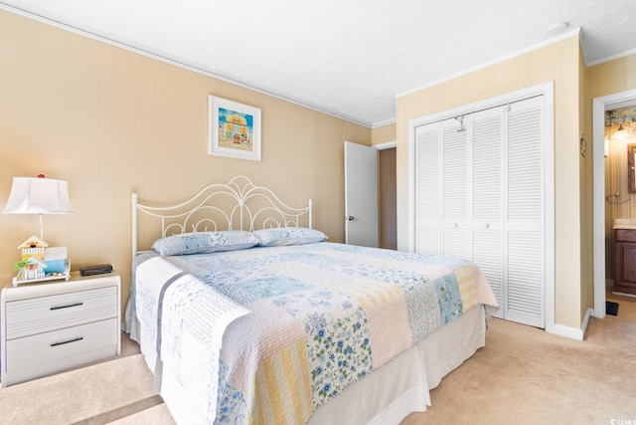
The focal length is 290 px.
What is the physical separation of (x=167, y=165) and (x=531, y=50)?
3604 millimetres

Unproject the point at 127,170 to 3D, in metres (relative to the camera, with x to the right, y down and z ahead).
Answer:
(-1.70, -0.37, 2.56)

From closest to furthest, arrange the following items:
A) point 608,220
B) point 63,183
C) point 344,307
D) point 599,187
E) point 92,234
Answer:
point 344,307 → point 63,183 → point 92,234 → point 599,187 → point 608,220

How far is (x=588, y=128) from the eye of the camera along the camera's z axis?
2822 millimetres

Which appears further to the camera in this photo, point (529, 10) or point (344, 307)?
point (529, 10)

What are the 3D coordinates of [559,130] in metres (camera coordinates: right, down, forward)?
(2.12, -0.71, 2.51)

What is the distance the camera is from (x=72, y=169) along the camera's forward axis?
7.55 feet

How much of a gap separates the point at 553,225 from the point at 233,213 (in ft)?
10.3

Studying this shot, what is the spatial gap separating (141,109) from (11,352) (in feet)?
6.61

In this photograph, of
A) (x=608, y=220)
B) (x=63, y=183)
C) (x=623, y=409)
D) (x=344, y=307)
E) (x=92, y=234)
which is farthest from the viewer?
(x=608, y=220)

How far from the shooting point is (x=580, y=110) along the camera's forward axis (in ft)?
8.19

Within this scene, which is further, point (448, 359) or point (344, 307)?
point (448, 359)

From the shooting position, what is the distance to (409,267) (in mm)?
1897

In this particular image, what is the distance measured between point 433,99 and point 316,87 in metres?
1.41

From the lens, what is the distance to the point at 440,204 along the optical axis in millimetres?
3369

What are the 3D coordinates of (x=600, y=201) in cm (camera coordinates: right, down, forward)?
(285, -11, 289)

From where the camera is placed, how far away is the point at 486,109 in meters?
2.99

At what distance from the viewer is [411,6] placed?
2.12 meters

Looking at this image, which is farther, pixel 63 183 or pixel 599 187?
pixel 599 187

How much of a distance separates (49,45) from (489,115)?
3.95 meters

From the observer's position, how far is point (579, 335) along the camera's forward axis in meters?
2.38

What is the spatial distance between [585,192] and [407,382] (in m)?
2.71

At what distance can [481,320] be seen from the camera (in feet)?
7.20
